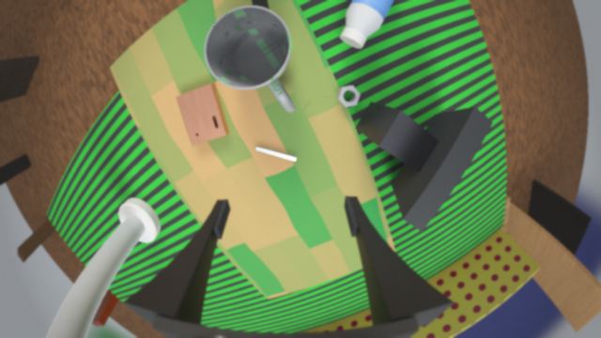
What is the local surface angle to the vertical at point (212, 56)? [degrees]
1 deg
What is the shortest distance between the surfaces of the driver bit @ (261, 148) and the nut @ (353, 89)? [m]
0.095 metres
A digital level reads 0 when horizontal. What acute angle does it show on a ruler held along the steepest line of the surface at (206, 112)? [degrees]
0 deg
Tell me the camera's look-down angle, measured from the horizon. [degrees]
68 deg
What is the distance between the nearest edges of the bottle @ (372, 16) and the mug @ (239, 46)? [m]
0.066 metres
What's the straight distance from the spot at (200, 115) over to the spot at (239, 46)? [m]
0.104 metres
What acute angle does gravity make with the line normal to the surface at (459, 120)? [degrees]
67 deg
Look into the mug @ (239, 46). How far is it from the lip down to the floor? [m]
0.087 metres
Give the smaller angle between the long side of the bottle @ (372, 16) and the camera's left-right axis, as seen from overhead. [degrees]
64 deg
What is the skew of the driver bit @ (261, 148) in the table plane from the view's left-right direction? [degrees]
18 deg
